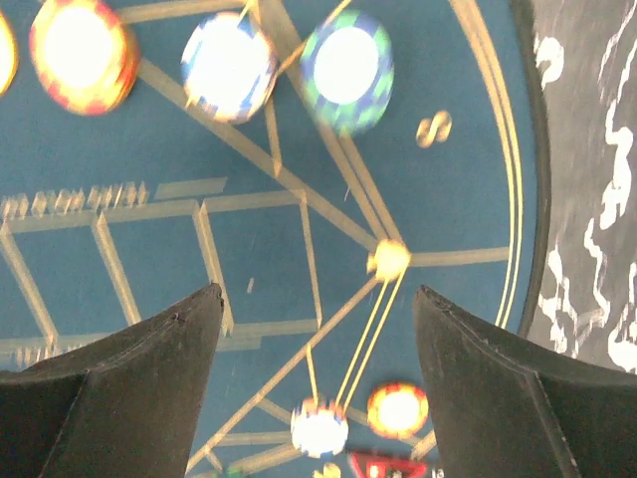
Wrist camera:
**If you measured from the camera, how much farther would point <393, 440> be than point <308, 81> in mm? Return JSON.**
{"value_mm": 119}

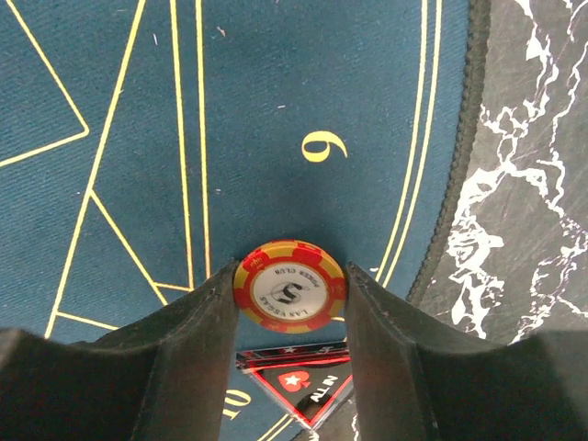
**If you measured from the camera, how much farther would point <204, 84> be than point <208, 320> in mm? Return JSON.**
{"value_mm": 22}

